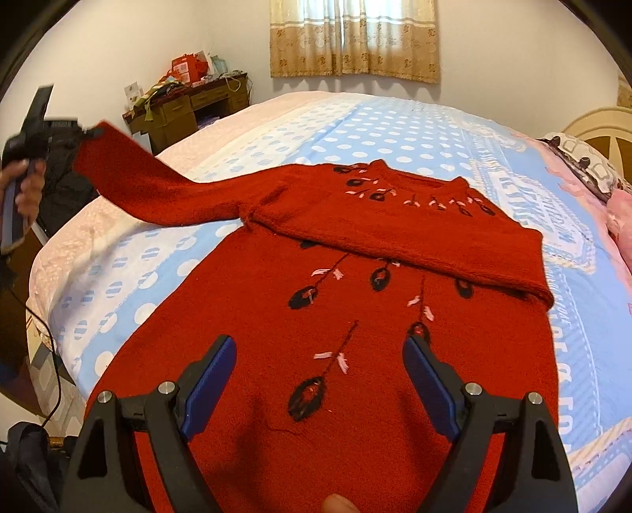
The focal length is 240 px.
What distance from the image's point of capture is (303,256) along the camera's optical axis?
0.240 metres

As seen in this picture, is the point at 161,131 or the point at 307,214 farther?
the point at 161,131

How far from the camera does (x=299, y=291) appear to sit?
206 millimetres

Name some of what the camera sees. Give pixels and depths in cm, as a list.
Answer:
- sweater (356, 316): 18.3 cm
- black leaf motif (306, 397): 13.7 cm
- bed (395, 130): 55.1 cm

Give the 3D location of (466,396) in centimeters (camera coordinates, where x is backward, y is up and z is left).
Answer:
(-6.3, -4.2, -5.0)

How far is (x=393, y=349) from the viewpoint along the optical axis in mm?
159

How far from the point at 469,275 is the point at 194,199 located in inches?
15.51

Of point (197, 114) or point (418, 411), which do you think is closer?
point (418, 411)

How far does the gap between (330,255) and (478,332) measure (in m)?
0.155

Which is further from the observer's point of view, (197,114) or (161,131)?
(197,114)

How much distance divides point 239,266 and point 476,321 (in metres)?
0.222

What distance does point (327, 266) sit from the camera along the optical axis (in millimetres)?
227

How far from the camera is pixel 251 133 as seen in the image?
1.941ft

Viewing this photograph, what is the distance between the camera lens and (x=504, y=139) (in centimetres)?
59.6

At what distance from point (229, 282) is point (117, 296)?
160 millimetres

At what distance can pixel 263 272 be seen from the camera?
0.225 metres

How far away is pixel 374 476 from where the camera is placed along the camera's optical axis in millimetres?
97

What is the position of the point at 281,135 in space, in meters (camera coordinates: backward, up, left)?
(-0.557, 0.357, 0.095)
